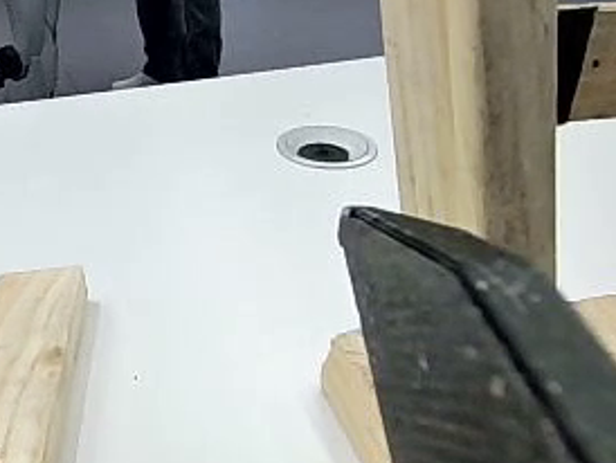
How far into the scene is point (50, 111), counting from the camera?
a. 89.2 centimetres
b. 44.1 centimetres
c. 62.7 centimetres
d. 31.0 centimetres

b.

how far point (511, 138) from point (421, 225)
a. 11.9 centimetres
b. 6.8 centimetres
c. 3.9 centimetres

b.

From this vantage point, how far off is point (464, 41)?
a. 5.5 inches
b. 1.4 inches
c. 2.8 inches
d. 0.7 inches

a.

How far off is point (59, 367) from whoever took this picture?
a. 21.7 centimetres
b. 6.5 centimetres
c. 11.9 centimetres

a.

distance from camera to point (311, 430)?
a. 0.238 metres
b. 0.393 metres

a.

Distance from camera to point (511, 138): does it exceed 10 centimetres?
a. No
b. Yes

b.

